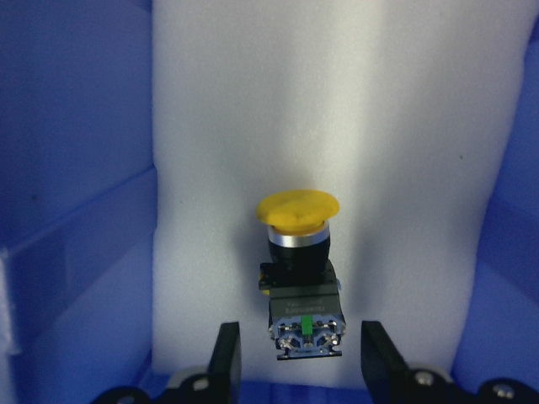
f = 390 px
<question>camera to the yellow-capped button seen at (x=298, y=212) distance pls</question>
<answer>176 millimeters</answer>
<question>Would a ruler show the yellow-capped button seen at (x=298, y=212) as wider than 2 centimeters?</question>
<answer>yes</answer>
